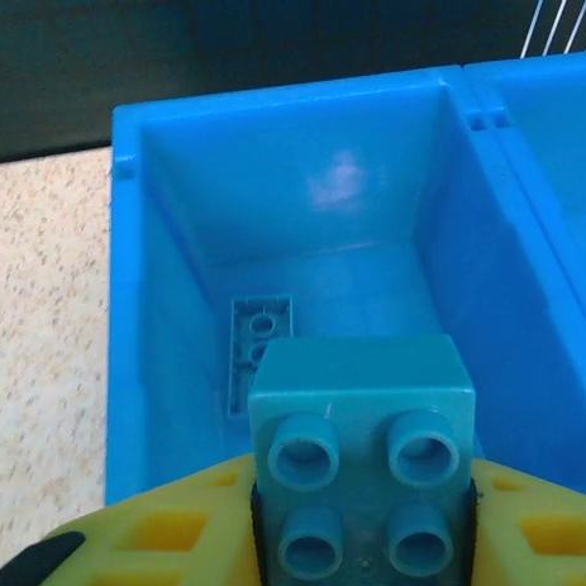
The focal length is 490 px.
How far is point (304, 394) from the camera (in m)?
0.066
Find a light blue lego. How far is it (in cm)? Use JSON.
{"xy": [363, 420], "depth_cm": 6.8}
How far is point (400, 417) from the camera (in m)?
0.068
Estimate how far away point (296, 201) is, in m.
0.254
